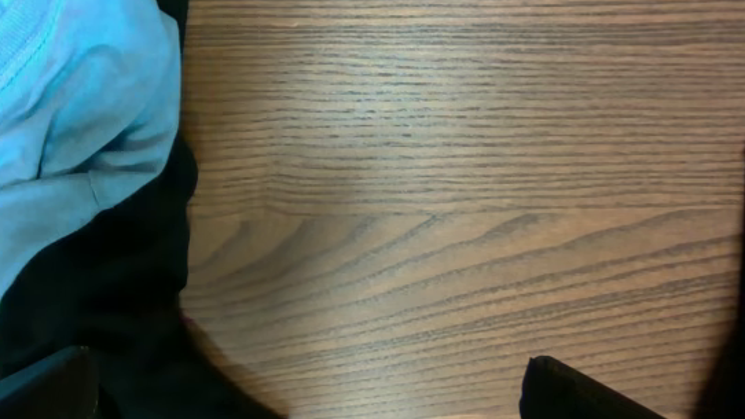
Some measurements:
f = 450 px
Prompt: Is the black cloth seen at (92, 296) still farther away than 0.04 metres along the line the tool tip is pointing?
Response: yes

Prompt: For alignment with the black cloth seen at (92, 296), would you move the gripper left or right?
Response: left

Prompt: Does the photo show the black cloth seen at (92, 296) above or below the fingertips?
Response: above

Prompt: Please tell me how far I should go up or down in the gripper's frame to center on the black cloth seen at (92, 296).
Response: down 0.048 metres

